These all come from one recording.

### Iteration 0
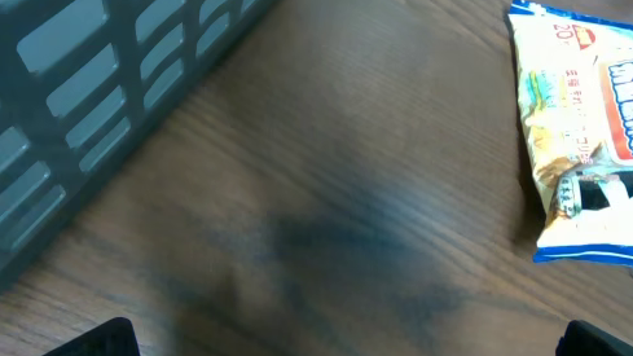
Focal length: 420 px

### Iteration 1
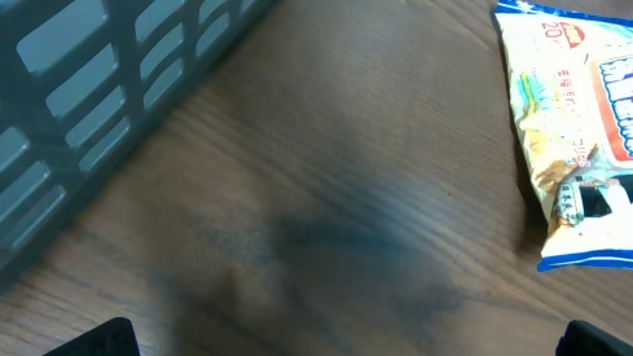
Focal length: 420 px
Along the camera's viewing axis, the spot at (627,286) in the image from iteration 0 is 0.248 meters out.
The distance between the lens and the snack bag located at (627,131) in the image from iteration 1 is 0.234 meters.
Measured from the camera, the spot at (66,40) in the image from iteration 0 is 0.141 meters away.
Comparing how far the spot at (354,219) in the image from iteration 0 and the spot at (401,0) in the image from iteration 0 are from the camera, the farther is the spot at (401,0) in the image from iteration 0.
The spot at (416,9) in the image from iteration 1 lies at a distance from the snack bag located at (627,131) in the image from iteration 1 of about 0.162 meters.
